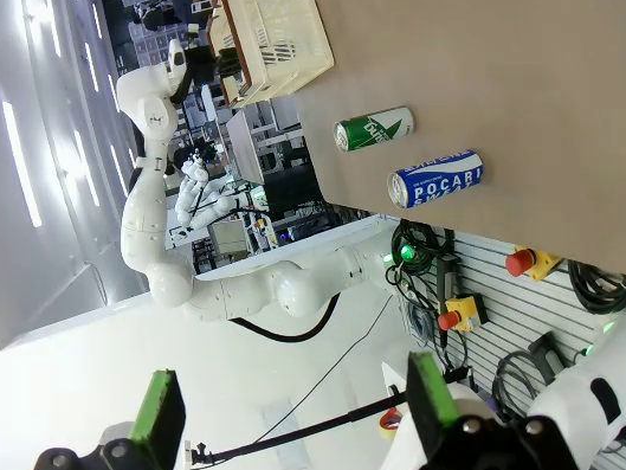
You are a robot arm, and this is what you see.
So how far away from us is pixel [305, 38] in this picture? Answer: around 0.86 m
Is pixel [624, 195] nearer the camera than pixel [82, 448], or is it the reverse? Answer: pixel [624, 195]
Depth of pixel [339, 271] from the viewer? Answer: around 1.18 m
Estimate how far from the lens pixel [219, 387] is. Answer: around 1.57 m
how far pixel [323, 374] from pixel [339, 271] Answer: around 0.63 m
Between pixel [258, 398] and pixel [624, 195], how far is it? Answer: around 1.49 m
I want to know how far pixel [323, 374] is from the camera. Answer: around 1.63 m
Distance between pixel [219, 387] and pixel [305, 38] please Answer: around 1.28 m
